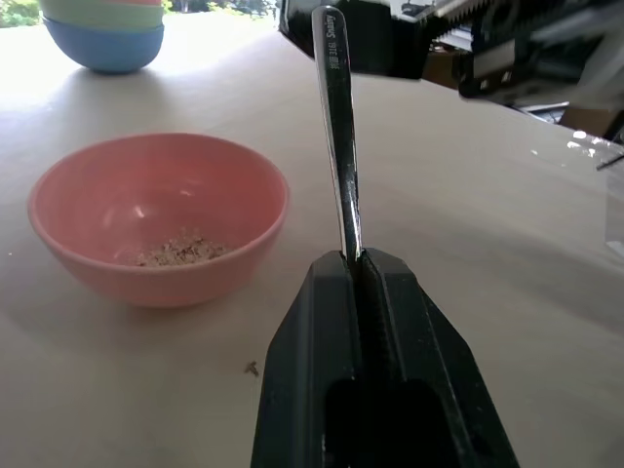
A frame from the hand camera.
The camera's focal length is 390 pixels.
Please tell me the depth of the spot at pixel 122,277 as seen from the camera. Measure in cm. 15.8cm
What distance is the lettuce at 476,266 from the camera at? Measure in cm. not visible
Nearer to camera: the spot at pixel 409,301, or the spot at pixel 76,219? the spot at pixel 409,301
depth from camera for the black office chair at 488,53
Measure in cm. not in this picture
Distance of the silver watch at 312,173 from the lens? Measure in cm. no silver watch in this image
At which pixel can you see a bowl, and how far away, in cm? 156,219, 24.1cm
